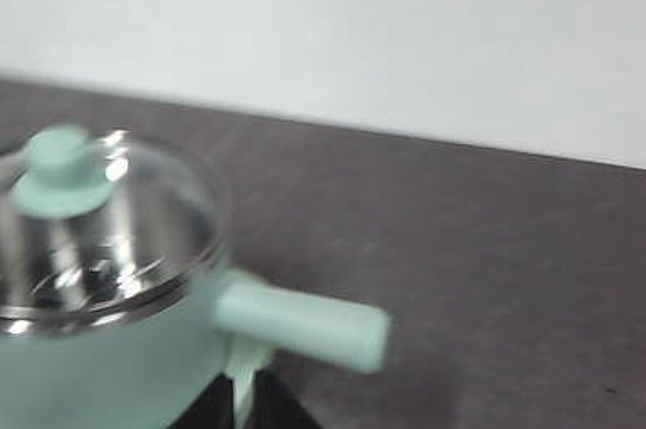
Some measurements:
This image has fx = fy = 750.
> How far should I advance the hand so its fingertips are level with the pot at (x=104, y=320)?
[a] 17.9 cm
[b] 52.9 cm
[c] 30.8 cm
[a] 17.9 cm
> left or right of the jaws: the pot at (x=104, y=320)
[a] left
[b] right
[a] left
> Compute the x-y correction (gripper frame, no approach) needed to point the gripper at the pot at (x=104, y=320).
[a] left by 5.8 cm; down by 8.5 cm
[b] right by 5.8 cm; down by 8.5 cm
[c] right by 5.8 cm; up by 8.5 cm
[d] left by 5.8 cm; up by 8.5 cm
[a] left by 5.8 cm; down by 8.5 cm
